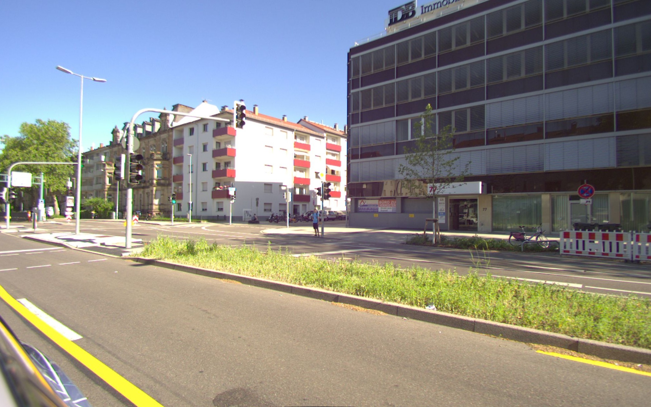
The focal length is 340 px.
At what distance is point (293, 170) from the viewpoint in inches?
2118

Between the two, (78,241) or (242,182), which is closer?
(78,241)

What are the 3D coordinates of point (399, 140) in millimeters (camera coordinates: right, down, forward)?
(6970, -5308, 29738)

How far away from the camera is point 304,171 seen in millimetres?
56518

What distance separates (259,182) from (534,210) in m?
34.5

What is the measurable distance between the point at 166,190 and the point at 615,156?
54.0m

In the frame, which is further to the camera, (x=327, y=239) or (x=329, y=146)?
(x=329, y=146)

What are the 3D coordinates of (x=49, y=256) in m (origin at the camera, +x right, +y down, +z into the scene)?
(-9.28, 1.80, 11.58)

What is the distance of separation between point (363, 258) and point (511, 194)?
17593mm

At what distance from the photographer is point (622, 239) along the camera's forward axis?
470 inches

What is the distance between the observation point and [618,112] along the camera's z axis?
67.0 feet

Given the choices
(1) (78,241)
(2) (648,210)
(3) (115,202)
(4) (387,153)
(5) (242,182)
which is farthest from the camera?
(3) (115,202)

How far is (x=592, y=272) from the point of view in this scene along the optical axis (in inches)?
350

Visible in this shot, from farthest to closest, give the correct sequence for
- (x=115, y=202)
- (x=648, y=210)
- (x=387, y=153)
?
(x=115, y=202) > (x=387, y=153) > (x=648, y=210)

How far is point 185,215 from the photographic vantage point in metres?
50.7

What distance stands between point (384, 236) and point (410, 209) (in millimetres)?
7369

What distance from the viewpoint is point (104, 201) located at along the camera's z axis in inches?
2536

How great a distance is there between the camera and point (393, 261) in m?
10.4

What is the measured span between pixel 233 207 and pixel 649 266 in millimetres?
41042

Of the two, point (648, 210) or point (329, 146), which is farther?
point (329, 146)

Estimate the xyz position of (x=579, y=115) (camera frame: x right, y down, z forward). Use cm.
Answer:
(1643, -536, 2146)

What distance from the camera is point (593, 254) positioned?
1254 centimetres

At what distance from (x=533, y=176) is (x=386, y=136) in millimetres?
11625
